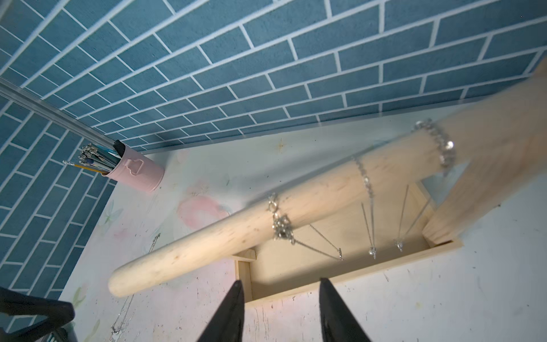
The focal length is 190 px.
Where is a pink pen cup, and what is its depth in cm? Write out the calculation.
Location: (135, 171)
Endpoints: (128, 185), (144, 156)
Size in the image = √((144 - 128)² + (185 - 156)²) = 33 px
Actual size ≈ 8.8 cm
Depth = focal length · actual size / size in the image = 190 · 8.8 / 33 = 50.7 cm
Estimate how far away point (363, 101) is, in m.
0.379
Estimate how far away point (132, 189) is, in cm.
63.5
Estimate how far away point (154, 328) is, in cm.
38.9
